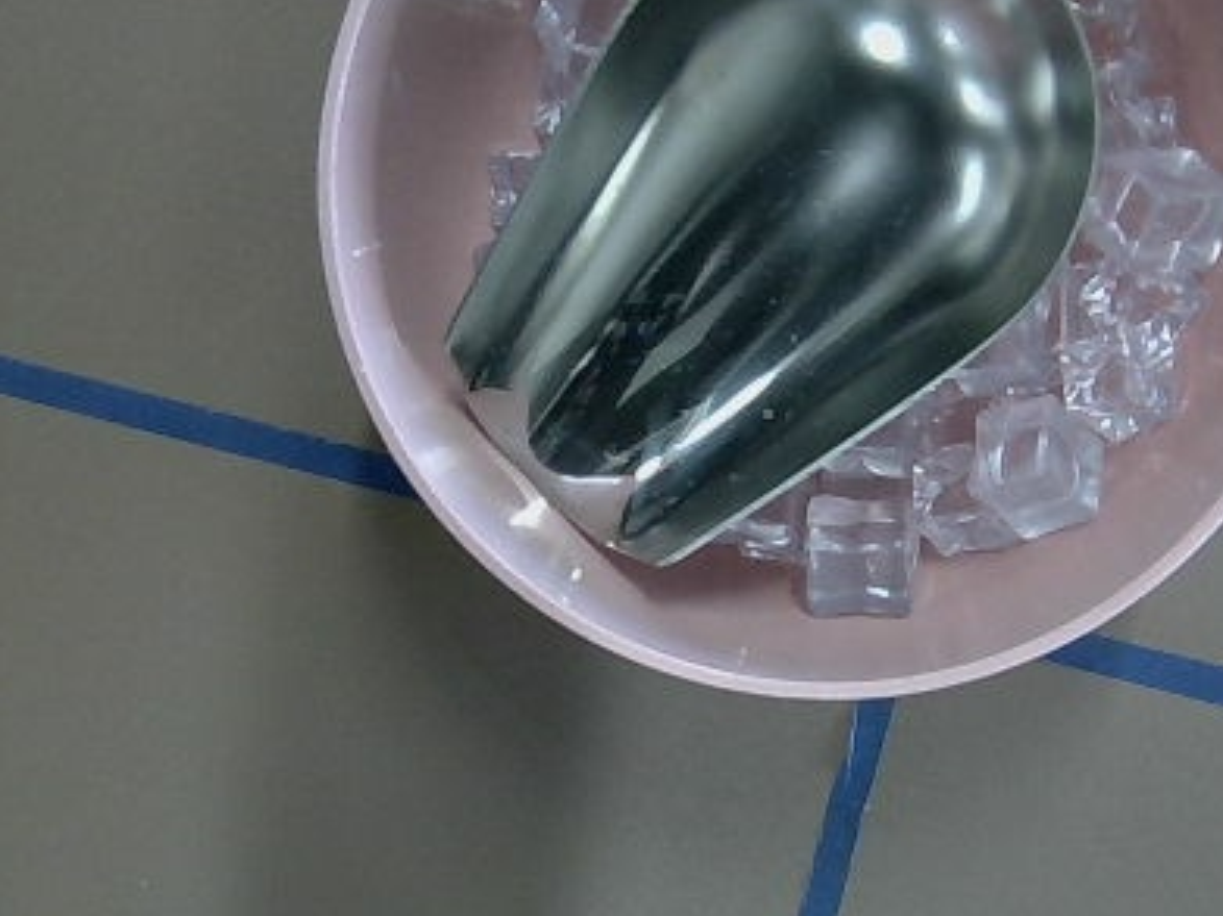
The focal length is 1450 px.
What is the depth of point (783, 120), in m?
0.278
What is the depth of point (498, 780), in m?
0.386
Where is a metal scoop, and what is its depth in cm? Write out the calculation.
Location: (811, 179)
Edges: (627, 20), (1049, 271)
Size in pixels = √((1049 - 627)² + (271 - 20)²) = 491 px
True size ≈ 9.5 cm
Distance from the camera = focal length · true size / size in pixels = 1450 · 9.5 / 491 = 28.1 cm
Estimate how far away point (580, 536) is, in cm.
31.9
